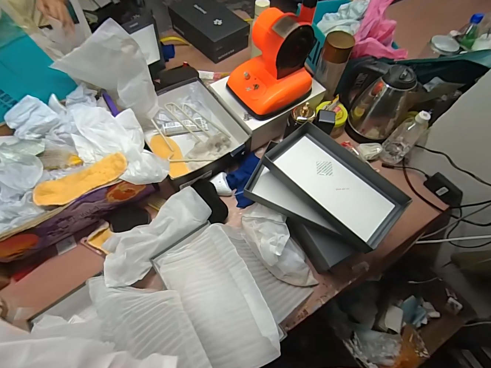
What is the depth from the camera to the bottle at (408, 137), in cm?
74.4
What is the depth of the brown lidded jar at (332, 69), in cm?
79.9
